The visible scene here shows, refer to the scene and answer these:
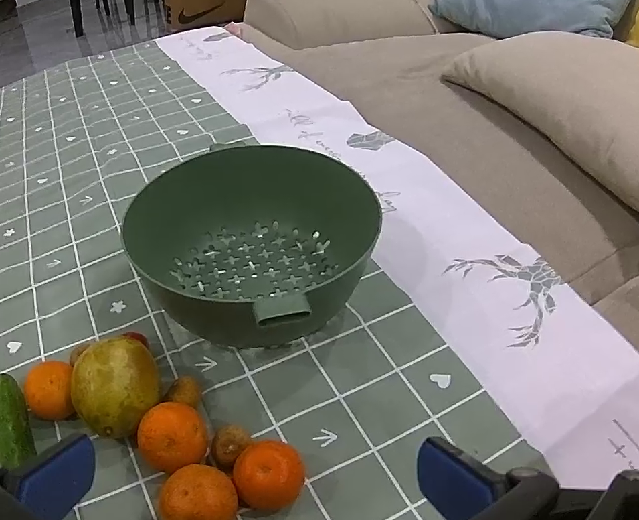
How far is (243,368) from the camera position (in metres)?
0.36

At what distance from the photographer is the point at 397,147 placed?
0.60 meters

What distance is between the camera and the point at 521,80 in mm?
616

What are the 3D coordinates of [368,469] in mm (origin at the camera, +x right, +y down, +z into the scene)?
(34, 132, 300)

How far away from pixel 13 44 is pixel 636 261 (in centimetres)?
376.8

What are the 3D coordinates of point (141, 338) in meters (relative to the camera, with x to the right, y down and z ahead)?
(-0.133, 0.058, 0.356)

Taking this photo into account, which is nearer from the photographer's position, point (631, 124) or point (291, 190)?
point (291, 190)

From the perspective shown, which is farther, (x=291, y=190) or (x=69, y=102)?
(x=69, y=102)

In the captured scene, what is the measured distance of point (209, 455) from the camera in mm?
294

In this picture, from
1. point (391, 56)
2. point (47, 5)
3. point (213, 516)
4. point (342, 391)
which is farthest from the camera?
point (47, 5)

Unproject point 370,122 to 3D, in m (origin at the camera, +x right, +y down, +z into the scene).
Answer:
(0.071, -0.184, 0.658)

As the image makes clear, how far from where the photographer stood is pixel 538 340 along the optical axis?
1.250 ft

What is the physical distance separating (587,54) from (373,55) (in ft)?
1.23

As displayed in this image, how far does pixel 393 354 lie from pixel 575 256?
253mm

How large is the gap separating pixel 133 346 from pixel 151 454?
0.07 metres

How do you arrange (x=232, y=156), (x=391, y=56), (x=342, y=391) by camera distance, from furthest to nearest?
(x=391, y=56), (x=232, y=156), (x=342, y=391)

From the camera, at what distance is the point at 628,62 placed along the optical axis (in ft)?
2.04

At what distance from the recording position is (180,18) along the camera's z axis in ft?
7.85

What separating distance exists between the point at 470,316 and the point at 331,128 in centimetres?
33.6

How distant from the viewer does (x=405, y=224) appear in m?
0.49

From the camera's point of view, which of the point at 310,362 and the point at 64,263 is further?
the point at 64,263

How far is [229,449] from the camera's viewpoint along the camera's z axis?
0.943ft

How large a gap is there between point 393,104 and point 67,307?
20.26 inches
